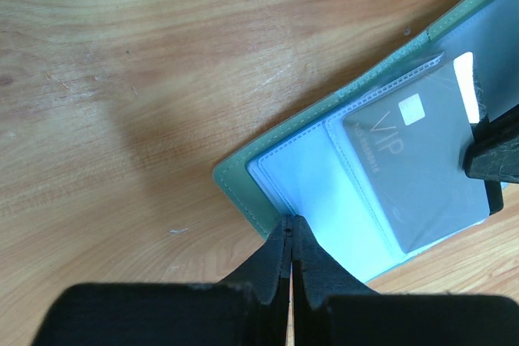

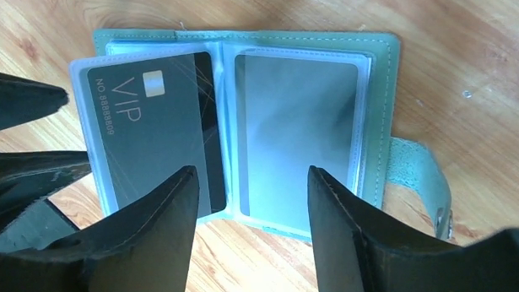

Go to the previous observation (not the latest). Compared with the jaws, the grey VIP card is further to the right in the image.
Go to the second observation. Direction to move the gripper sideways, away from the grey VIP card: right.
